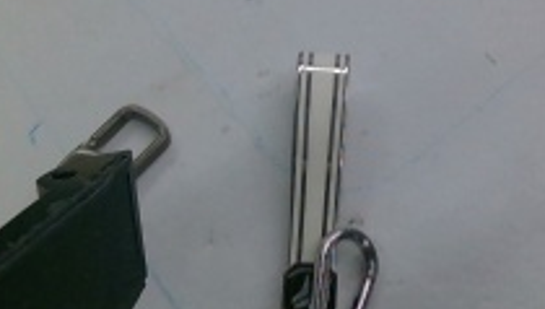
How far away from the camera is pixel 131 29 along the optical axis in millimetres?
225

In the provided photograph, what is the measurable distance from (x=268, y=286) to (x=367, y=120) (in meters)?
0.068

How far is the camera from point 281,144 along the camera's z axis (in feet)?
0.656

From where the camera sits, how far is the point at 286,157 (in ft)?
0.650

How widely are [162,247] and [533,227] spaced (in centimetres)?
12.3

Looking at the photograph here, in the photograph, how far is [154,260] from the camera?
0.187 meters

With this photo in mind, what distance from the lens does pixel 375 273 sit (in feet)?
0.578

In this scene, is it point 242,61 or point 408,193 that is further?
point 242,61

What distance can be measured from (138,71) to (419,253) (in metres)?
0.121

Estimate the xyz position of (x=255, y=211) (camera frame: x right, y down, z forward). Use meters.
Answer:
(-0.005, 0.019, 0.191)

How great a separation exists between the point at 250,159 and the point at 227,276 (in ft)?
0.133

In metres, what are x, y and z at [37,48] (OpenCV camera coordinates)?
(-0.087, -0.040, 0.224)

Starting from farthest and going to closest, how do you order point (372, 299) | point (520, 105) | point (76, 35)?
point (76, 35), point (520, 105), point (372, 299)

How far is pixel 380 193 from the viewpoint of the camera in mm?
190

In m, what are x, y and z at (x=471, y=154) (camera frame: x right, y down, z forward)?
(0.071, 0.000, 0.193)

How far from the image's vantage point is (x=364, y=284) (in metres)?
0.175

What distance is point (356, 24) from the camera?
8.62 inches

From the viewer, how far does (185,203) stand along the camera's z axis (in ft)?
0.636

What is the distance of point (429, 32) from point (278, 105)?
0.067 m

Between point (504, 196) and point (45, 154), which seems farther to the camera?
point (45, 154)

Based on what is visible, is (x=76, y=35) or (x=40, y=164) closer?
(x=40, y=164)

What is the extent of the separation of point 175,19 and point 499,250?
0.485ft

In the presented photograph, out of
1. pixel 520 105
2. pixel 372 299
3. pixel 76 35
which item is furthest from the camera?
pixel 76 35
